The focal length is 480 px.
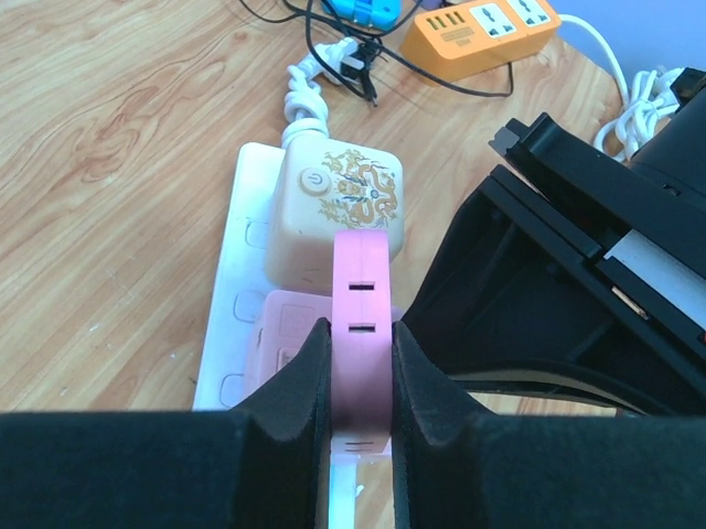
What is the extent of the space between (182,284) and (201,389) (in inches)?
2.58

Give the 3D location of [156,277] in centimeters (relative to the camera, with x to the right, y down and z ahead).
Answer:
(-10.7, 0.7, 26.2)

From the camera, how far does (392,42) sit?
0.401 metres

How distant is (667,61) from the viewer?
1.620ft

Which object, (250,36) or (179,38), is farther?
(250,36)

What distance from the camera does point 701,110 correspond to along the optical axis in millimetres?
111

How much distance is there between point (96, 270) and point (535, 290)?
22.2 centimetres

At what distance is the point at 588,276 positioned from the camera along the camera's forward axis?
113mm

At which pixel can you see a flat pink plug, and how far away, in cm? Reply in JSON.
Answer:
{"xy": [361, 291], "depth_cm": 13.3}

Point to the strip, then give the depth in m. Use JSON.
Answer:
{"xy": [236, 254], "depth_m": 0.250}

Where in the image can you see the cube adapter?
[273, 353]

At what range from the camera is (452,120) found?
386mm

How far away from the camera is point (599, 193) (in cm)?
11.2

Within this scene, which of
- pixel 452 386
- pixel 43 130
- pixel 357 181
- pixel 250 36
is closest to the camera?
pixel 452 386

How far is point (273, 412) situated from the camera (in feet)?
0.258

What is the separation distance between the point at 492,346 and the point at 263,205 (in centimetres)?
16.8

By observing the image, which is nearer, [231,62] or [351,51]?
[231,62]

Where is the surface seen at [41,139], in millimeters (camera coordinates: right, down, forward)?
(-177, -71, 275)

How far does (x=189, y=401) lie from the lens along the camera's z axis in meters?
0.241

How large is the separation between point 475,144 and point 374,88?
93mm
